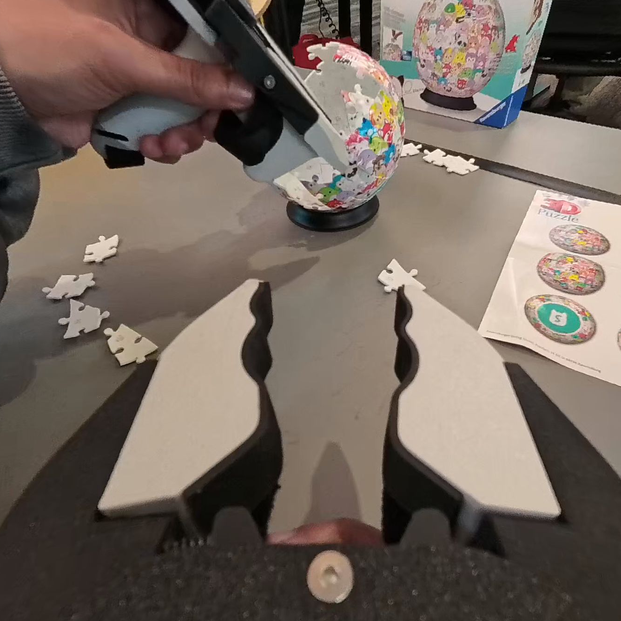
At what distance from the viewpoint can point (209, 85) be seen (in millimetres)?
194

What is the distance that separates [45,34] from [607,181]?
0.451 metres

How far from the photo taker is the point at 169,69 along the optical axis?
7.34 inches

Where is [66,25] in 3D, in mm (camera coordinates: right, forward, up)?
(-107, 176, 125)

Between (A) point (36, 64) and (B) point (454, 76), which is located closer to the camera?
(A) point (36, 64)

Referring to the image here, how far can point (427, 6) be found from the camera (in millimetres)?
443

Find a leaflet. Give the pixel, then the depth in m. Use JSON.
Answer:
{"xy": [613, 306], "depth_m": 0.250}

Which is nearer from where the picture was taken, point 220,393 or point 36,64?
point 220,393

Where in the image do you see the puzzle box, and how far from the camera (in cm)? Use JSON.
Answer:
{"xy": [463, 6], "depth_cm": 41.8}

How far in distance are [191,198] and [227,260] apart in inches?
4.88

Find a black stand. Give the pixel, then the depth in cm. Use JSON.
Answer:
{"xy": [331, 217], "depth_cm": 34.6}

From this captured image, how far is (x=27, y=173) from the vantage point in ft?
0.733

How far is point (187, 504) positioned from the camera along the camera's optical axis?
6.2 centimetres

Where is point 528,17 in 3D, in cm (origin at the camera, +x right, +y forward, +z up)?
(22.8, 38.2, 30.4)

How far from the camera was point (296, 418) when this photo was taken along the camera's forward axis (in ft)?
0.720

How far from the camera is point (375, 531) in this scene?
173 mm

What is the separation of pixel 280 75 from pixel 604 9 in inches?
65.84

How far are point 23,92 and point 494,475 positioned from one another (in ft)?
0.790

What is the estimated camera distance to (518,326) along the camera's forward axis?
24.7 cm
